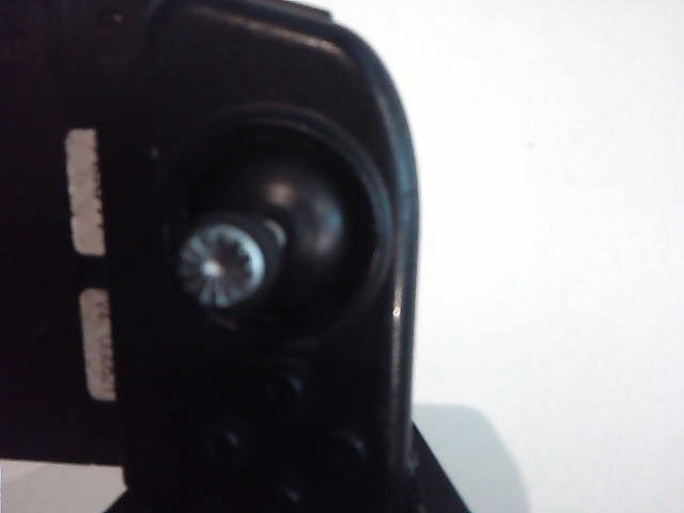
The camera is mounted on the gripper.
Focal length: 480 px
**Question:** Depth to the point at (135, 324), please.
Options: 0.071 meters | 0.025 meters | 0.042 meters | 0.119 meters
**Answer:** 0.071 meters

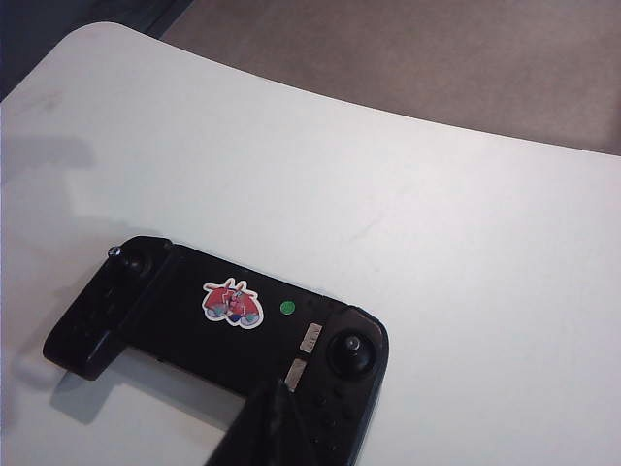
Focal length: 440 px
**Question:** Depth to the point at (39, 146), please.
Options: 0.437 meters | 0.834 meters
**Answer:** 0.437 meters

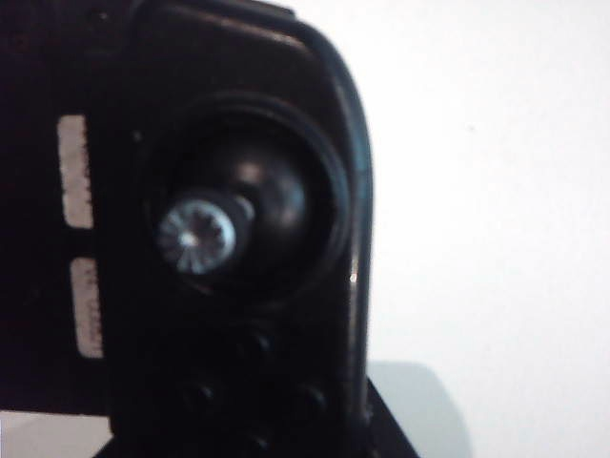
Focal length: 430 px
**Question:** Depth to the point at (396, 24), please.
Options: 0.160 meters | 0.090 meters
**Answer:** 0.090 meters

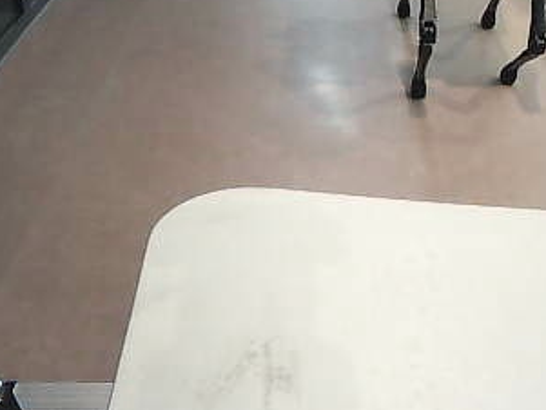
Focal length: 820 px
**Question:** Depth to the point at (467, 169), please.
Options: 1.130 meters | 1.858 meters
**Answer:** 1.858 meters

